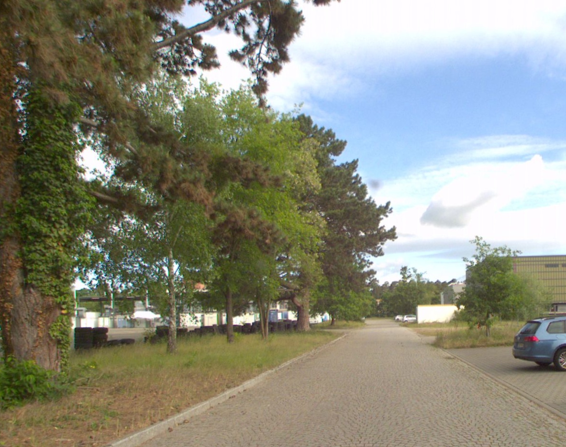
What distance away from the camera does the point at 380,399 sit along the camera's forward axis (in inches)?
309

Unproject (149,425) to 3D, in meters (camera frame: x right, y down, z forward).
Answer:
(-1.88, 2.87, 6.71)

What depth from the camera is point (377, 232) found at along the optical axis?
3205 cm

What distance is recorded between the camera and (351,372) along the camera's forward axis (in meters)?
12.3

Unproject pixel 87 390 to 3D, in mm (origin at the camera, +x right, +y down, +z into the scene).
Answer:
(-3347, 2919, 8449)

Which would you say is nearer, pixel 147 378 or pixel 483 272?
pixel 147 378

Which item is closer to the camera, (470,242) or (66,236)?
(66,236)

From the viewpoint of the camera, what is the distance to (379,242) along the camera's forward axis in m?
39.4

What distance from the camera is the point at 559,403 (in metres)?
7.17

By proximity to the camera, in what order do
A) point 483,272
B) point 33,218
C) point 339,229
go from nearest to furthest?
point 33,218 < point 483,272 < point 339,229

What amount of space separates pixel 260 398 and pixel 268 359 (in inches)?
232

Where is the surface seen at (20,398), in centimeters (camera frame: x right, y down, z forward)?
(-379, 258, 727)

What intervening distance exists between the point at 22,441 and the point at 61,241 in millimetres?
3522

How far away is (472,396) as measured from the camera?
26.7 ft

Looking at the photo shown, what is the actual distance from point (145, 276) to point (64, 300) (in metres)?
10.0

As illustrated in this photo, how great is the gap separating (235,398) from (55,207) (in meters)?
4.64

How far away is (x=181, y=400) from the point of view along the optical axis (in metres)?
8.23

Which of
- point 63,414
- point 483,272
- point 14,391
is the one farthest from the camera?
point 483,272

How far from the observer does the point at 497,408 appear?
6.83 meters

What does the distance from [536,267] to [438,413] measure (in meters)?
72.6

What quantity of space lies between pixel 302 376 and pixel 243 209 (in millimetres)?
4556

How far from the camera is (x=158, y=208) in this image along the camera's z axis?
39.2ft

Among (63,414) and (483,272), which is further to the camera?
(483,272)
